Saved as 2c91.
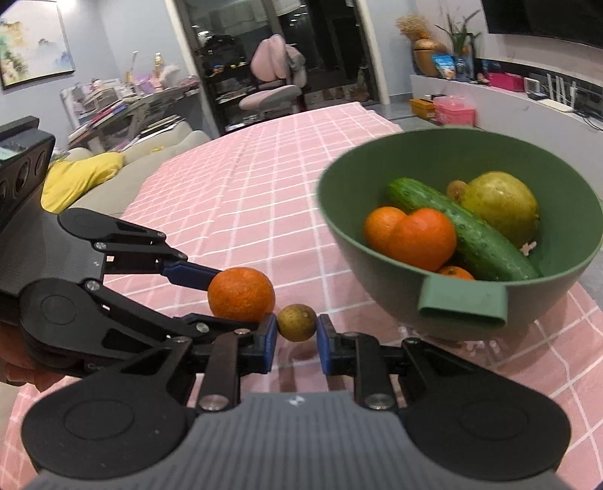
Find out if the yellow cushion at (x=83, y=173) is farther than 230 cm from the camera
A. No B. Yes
A.
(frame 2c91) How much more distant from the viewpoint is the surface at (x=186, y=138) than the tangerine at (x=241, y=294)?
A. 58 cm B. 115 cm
B.
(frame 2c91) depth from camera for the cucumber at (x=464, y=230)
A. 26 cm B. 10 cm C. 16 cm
C.
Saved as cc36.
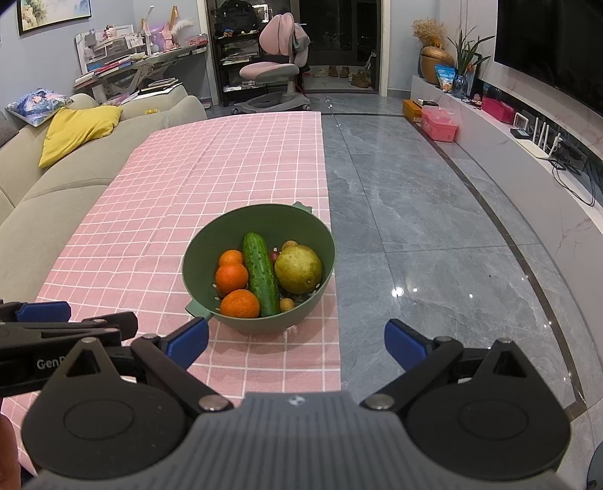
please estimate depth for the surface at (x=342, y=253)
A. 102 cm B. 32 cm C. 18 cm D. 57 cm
A.
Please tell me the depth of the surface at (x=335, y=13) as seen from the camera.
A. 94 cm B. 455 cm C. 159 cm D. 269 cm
D.
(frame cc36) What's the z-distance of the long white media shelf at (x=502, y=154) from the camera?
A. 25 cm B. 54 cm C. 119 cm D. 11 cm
C.
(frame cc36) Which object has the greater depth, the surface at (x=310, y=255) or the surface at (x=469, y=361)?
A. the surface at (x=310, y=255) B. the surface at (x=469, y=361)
A.
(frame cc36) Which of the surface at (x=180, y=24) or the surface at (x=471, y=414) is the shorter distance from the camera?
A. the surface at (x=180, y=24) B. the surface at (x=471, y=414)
B.
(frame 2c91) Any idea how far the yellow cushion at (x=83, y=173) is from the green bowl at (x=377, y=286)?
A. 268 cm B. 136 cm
B.
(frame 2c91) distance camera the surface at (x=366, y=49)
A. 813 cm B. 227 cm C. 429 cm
B.
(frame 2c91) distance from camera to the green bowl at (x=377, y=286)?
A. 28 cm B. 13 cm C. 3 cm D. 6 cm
B.
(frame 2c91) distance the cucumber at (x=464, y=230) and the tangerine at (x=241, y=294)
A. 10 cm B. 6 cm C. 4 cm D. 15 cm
D.
